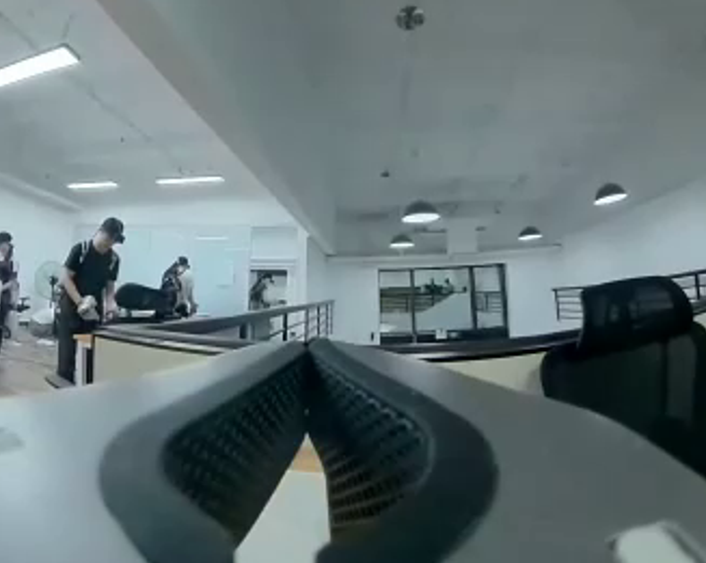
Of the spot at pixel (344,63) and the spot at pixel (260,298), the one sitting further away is the spot at pixel (260,298).
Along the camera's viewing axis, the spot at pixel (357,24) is eight feet out.
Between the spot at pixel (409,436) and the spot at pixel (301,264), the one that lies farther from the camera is the spot at pixel (301,264).
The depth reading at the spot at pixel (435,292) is twenty-three feet.
